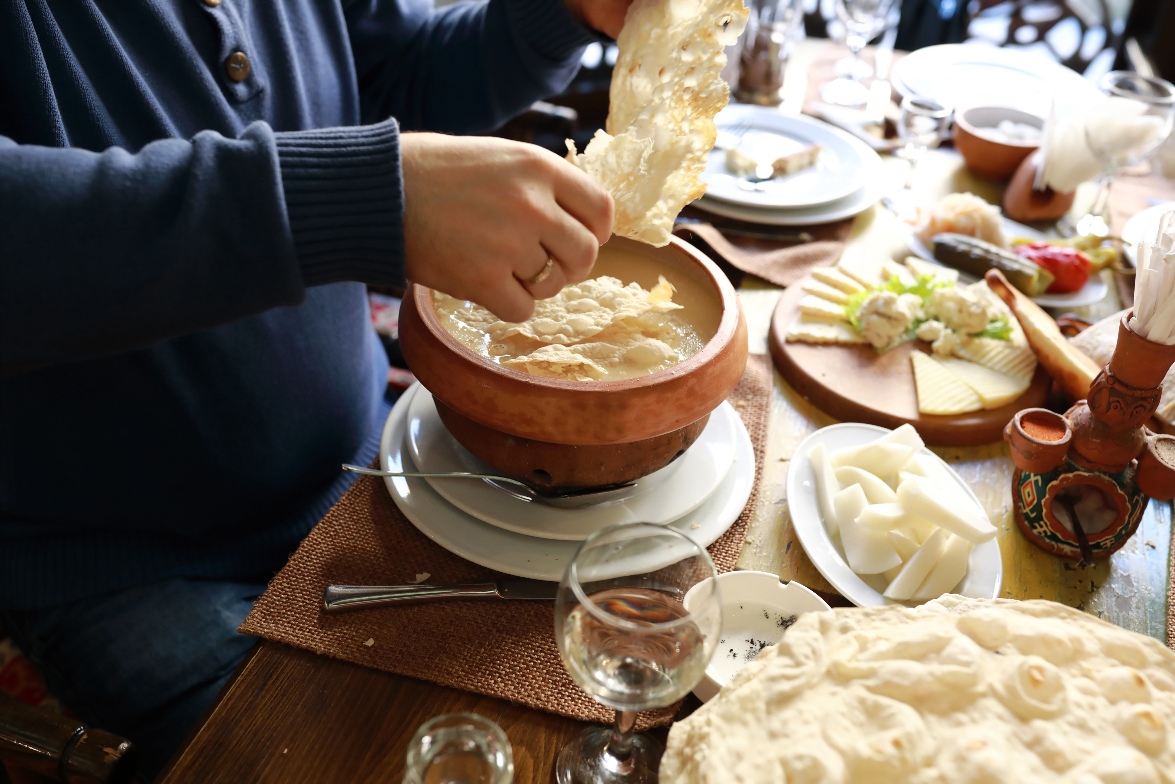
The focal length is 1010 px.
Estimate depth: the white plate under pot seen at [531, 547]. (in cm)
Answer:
67.7
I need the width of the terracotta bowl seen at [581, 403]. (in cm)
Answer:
19.5
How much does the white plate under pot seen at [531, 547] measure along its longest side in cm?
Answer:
23.5
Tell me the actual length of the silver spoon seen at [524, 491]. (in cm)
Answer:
20.0
